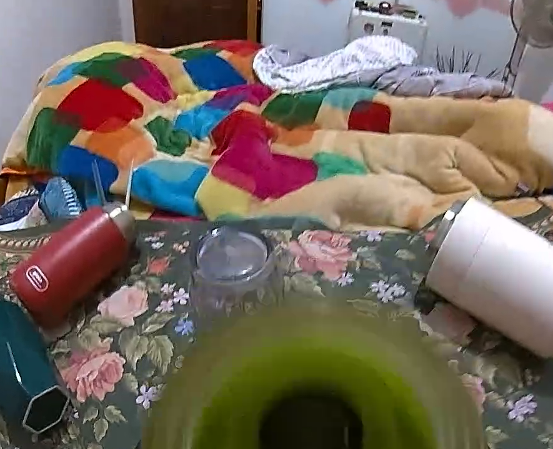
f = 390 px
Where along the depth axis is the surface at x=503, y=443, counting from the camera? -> roughly 0.205 m
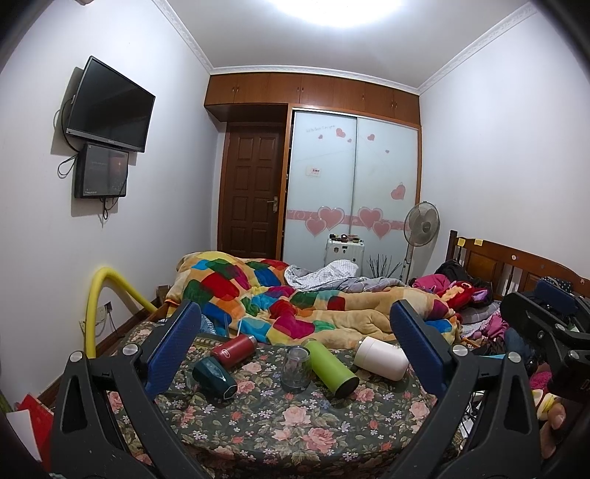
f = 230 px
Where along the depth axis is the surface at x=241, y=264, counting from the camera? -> roughly 1.243 m
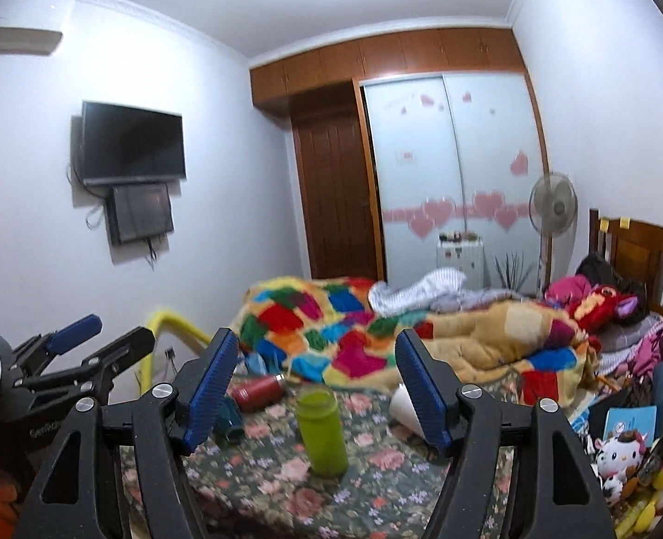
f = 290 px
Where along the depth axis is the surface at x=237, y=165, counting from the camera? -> roughly 2.229 m
